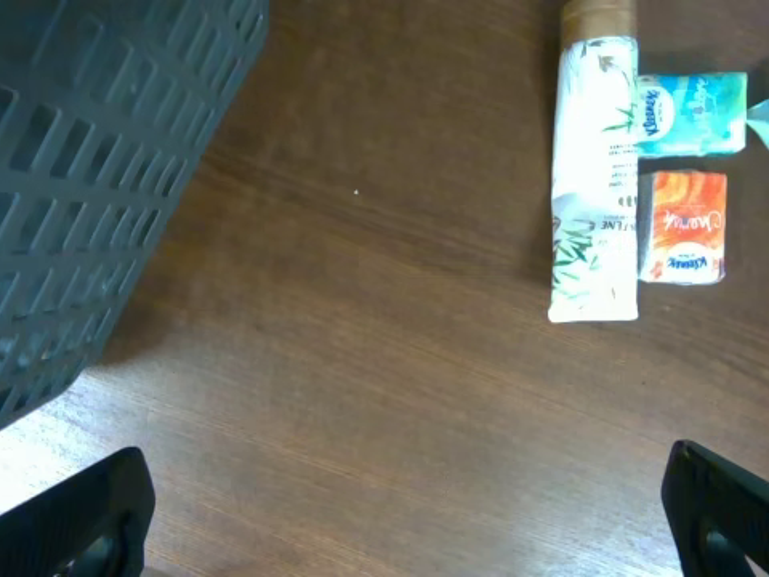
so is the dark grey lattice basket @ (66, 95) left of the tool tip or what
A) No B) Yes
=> B)
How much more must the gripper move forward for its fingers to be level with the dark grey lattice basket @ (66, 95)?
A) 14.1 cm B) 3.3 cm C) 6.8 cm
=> A)
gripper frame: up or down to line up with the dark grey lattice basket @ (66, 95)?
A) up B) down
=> A)
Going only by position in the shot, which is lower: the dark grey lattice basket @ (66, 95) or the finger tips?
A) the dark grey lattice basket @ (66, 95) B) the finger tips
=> B)
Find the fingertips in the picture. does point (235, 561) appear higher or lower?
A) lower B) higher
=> A)
